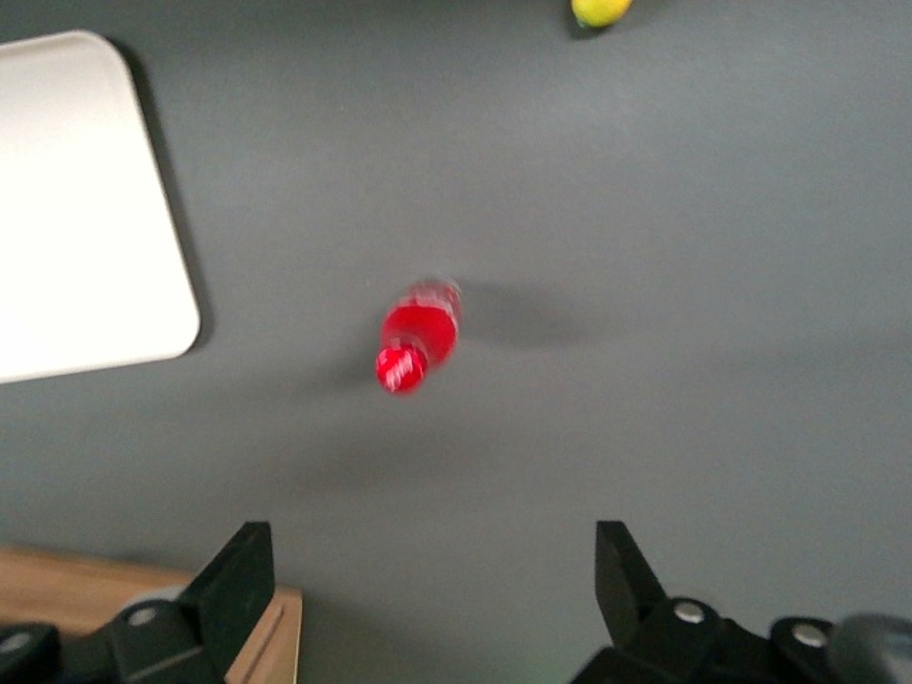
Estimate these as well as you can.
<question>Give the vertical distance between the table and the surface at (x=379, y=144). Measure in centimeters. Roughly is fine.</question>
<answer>0</answer>
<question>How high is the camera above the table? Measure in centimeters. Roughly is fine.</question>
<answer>46</answer>
